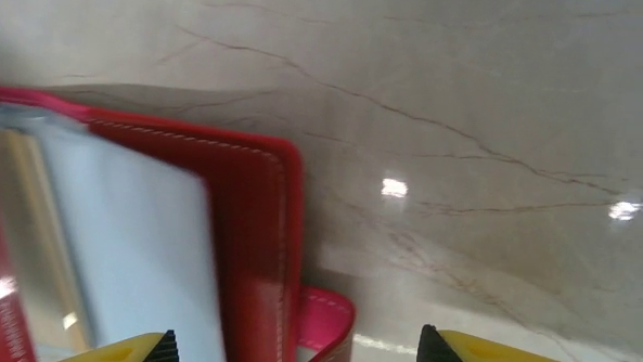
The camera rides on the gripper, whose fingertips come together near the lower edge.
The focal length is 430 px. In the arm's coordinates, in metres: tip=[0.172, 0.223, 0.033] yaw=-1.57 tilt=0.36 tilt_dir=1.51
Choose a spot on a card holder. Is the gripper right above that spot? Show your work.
Card holder: at (272, 315)
Going straight down, the gripper lands at: (297, 354)
Error right in the picture: about -0.012 m
Error up in the picture: about -0.006 m (measured parallel to the ground, though from here the point appears above the landing spot)
Picture right, in the arm's axes = (cos(yaw), sin(yaw)) = (cos(-1.57), sin(-1.57)) = (0.001, -1.000)
Picture up, in the arm's axes = (-sin(yaw), cos(yaw)) = (1.000, 0.001)
Move = error right * picture right + error up * picture up = -0.012 * (0.001, -1.000) + (-0.006) * (1.000, 0.001) = (-0.006, 0.012) m
Target = tip + move = (0.172, 0.223) + (-0.006, 0.012) = (0.166, 0.235) m
Length of the move = sqrt((-0.006)^2 + 0.012^2) = 0.013 m
Lined up (within 0.02 m)? 0.013 < 0.02, so yes
